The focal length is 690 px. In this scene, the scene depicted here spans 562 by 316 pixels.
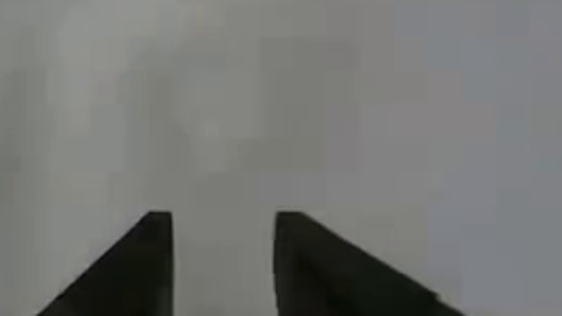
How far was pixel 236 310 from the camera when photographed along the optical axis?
0.521 feet

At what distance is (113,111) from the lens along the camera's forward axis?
168 mm

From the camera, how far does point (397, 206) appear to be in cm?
18.7

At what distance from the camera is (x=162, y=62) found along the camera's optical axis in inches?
7.07

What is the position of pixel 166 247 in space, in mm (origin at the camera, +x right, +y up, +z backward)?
(-16, -12, -93)

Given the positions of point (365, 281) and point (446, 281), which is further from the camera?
point (446, 281)

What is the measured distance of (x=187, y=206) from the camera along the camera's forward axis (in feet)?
0.542

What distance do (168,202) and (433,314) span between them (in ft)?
0.320

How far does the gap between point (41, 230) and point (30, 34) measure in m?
0.053

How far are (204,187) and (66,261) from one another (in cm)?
3.8

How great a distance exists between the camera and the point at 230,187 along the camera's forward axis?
0.171 m

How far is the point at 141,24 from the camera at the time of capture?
0.598 feet

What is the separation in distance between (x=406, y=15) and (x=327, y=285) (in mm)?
155

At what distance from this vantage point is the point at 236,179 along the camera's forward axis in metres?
0.173

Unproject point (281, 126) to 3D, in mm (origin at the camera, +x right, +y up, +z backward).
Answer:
(-1, 9, -185)

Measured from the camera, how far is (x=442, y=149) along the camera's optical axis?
7.95 inches

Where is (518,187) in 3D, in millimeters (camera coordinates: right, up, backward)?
(65, -8, -206)
